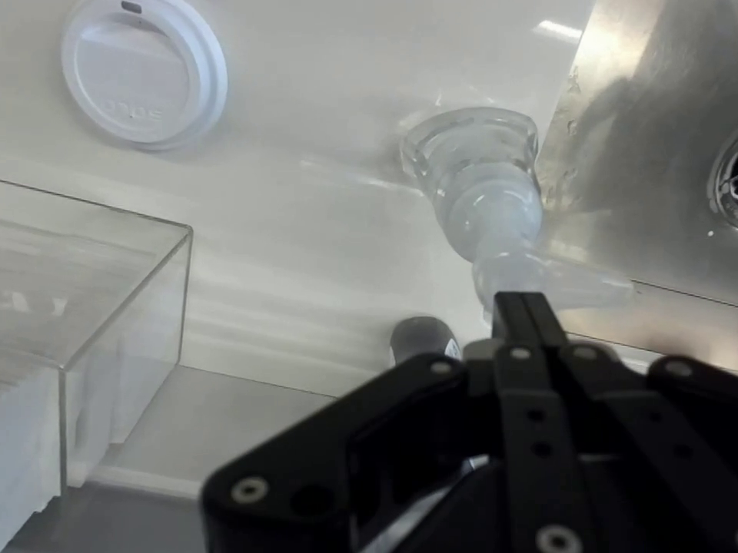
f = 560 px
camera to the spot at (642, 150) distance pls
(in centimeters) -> About 51.2 centimeters.
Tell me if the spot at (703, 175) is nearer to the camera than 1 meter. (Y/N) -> Y.
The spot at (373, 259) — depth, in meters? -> About 0.387 meters.
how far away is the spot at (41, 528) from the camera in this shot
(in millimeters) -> About 309 millimeters.
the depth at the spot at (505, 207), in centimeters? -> About 22.5 centimeters.
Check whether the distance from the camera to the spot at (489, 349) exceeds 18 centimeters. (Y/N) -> N.
